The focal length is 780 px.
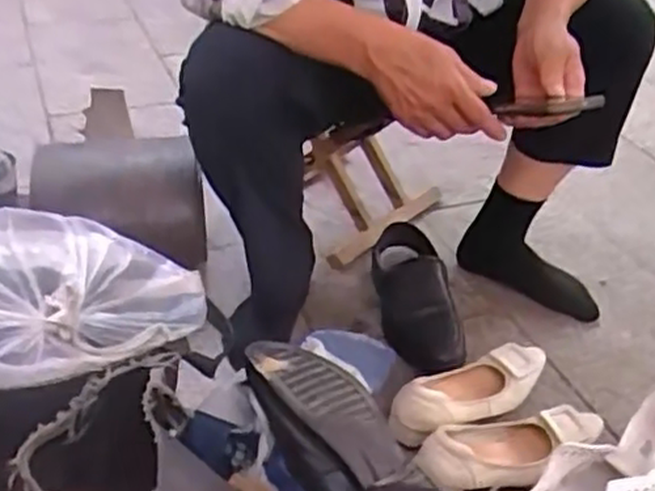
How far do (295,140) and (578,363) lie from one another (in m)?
0.489

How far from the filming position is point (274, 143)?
37.20 inches

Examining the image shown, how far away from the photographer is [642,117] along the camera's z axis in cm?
154.1

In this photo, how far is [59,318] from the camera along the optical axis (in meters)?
0.708

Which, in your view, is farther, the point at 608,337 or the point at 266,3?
the point at 608,337

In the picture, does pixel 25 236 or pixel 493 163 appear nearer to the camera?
pixel 25 236

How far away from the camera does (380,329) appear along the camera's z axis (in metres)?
1.081

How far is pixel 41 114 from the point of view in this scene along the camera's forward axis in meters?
1.680

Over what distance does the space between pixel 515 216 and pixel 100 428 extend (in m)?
0.694

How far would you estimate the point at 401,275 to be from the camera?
42.98 inches

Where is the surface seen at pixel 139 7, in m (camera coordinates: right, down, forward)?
(-0.575, -0.731, 2.408)

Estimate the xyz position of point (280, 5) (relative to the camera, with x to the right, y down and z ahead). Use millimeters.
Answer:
(-47, -245, 796)

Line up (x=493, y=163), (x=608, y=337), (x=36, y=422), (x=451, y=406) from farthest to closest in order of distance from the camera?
(x=493, y=163) → (x=608, y=337) → (x=451, y=406) → (x=36, y=422)

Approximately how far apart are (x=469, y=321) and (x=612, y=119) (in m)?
0.325

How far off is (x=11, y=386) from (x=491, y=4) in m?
0.686

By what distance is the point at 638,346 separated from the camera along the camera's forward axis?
3.502 feet

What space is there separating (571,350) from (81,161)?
767 mm

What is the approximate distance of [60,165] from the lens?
3.841 ft

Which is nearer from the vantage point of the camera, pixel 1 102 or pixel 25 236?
pixel 25 236

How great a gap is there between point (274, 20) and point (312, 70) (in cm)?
6.9

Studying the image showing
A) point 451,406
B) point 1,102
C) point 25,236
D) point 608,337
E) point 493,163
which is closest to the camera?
point 25,236

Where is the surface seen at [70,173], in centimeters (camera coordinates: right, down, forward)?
(-38.0, -10.6, 116.6)

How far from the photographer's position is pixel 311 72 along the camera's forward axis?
0.818 m
